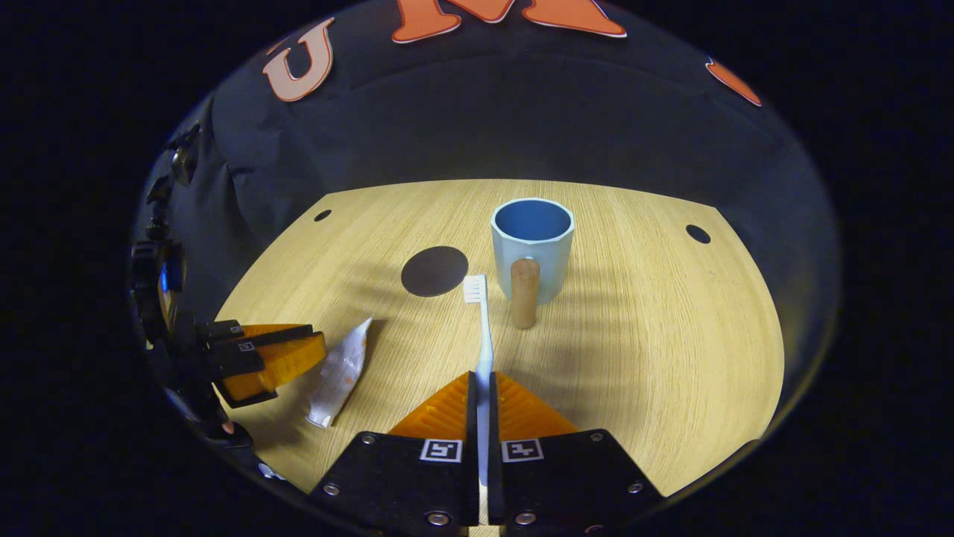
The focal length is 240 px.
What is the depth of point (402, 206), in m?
0.503
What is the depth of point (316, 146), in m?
0.469
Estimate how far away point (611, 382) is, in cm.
19.6
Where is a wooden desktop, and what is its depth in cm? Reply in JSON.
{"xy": [655, 350], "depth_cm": 20.5}
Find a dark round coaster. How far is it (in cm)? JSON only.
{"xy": [434, 271], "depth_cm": 34.3}
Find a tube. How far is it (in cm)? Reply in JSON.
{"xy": [341, 374], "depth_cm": 22.3}
